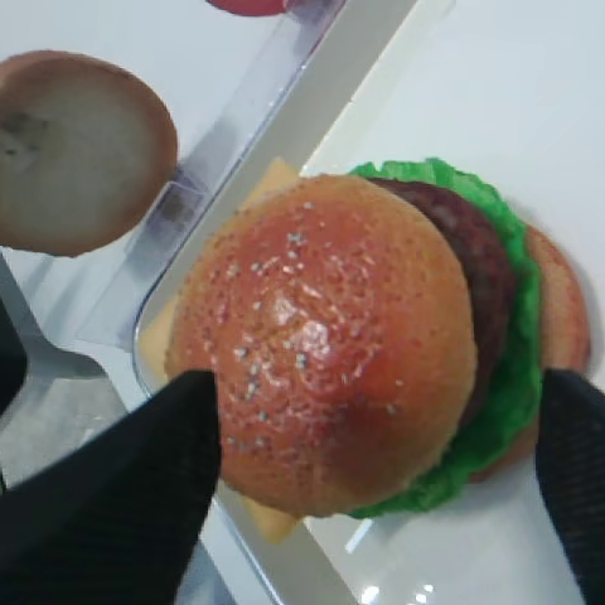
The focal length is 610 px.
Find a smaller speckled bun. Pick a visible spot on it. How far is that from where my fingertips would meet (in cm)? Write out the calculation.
Where the fingertips would meet: at (377, 408), depth ≈ 12.2 cm
Smaller speckled bun: at (323, 305), depth ≈ 13.5 cm
Ahead = object depth − fingertip depth = 13.5 − 12.2 = 1.3 cm
Right of the fingertips ≈ -1.2 cm
Down from the fingertips ≈ -2.0 cm
Straight-line distance = √(ahead² + right² + down²) = √(1.3² + (-1.2)² + (-2.0)²) = 2.7 cm
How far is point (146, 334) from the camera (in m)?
0.215
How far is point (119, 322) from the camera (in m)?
0.307
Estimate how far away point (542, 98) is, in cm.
21.9
